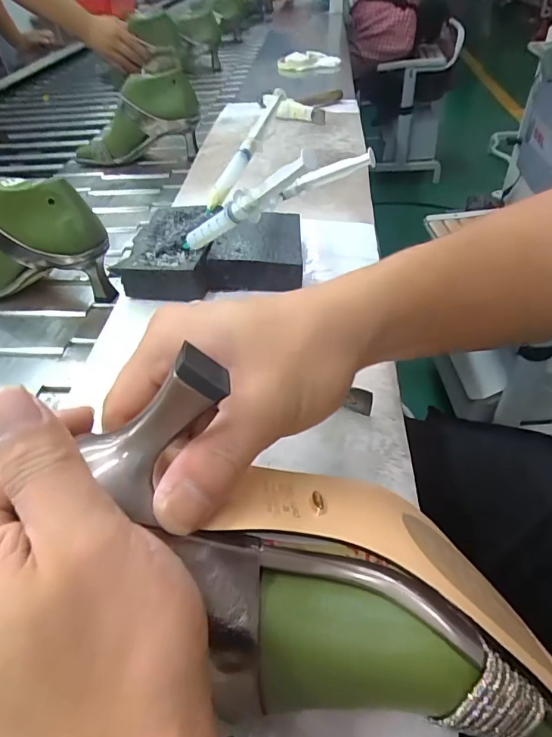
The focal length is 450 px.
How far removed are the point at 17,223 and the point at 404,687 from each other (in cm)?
50.4

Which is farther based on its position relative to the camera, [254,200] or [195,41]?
[195,41]

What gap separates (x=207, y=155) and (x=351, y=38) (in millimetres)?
1722

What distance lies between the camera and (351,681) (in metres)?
0.173

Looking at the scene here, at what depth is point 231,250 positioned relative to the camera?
418 mm

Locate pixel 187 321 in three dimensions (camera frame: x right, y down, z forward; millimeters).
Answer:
(-37, -20, 193)

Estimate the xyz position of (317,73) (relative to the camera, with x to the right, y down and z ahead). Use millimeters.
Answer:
(101, -720, 1109)

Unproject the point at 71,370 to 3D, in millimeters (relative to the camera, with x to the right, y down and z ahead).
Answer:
(-203, 2, 451)

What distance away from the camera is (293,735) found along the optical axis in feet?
0.643

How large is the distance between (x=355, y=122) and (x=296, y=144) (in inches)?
6.16

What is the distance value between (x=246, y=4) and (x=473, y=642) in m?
2.617

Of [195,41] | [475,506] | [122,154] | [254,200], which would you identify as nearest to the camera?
[254,200]

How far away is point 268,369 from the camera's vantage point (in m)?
0.186

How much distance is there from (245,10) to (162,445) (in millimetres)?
2592

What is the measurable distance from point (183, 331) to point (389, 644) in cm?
14.6

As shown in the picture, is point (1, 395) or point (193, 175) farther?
point (193, 175)

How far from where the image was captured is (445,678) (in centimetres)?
16.4

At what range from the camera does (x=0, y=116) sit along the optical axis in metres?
1.250

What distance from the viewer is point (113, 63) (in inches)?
46.25

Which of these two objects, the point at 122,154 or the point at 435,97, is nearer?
the point at 122,154

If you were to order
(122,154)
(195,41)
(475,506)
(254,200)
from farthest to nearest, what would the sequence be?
1. (195,41)
2. (122,154)
3. (475,506)
4. (254,200)

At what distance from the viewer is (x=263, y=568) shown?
0.576ft

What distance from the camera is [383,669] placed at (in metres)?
0.171
